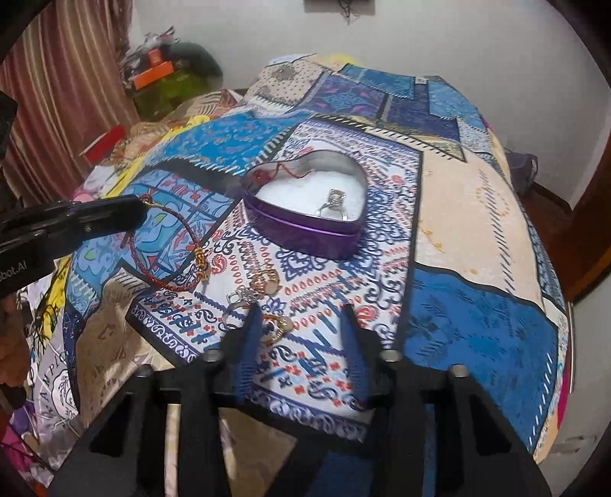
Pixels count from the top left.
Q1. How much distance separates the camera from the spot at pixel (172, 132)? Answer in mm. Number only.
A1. 554

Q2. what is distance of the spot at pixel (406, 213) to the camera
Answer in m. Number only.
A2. 0.203

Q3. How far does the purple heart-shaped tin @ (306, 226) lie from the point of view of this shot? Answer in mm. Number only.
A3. 152

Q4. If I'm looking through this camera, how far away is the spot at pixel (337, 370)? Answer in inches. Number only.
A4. 4.3

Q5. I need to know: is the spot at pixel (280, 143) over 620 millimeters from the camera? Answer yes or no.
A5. No

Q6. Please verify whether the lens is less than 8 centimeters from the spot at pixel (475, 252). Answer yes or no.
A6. No

